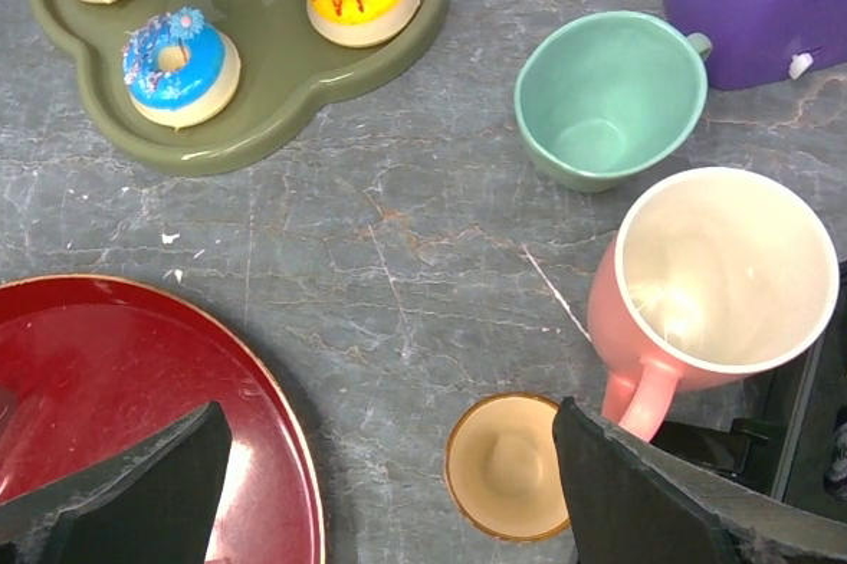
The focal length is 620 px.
Were this image turned on its side clockwise, would the blue-iced sprinkle donut be shown below or above the mug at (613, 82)? Answer: above
Seen from the camera, does reaching the blue-iced sprinkle donut from its right put the hand between the mug and the blue-iced sprinkle donut? Answer: yes
In photo terms, if a rope tied to the plate at (110, 356) is pulled rightwards, does the plate at (110, 356) move away from the centre or toward the centre? Answer: toward the centre
